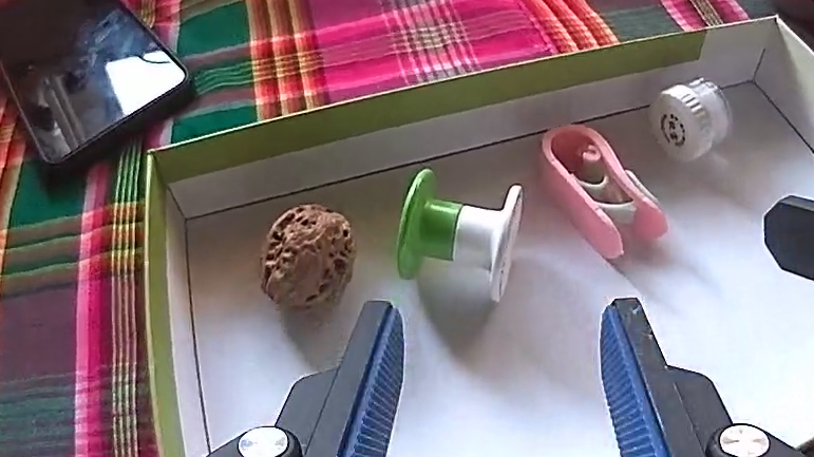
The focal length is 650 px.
Suppose the picture is mirrored top-to-bottom. Is the brown walnut then to the right or left of the black phone?
Right.
Measured horizontally, which side edge of the photo is a shorter distance from the black phone: left or right?
Left.
If the two objects switched spots, which would shift right in the camera's view, the green-and-white spool or the brown walnut?
The brown walnut.
If you covered the half of the photo that does show the pink clip, which half would stay visible, right or left?
Left.
If the pink clip must end up exactly halfway across the photo, which way does it travel, left or right?
Left.
